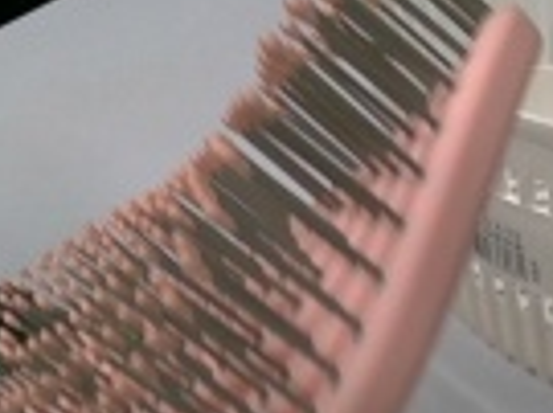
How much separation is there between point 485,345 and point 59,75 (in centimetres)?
28.7

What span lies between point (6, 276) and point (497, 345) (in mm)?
196

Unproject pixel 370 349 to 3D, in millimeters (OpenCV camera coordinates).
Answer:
(8, 13, 80)

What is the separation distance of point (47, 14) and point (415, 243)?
0.490 m

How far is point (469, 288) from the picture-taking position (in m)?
0.260

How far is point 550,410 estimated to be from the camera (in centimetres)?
25.3

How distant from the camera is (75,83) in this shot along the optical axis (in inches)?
18.16

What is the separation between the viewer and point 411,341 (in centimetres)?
8.1

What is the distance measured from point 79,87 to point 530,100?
0.232 m

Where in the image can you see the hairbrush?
(296, 276)

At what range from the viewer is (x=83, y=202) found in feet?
1.250

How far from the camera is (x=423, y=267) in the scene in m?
0.082

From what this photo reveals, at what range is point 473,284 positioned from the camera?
0.254 m

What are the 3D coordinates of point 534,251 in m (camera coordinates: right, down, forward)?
(0.063, 0.011, 0.219)

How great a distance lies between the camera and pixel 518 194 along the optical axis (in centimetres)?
21.1
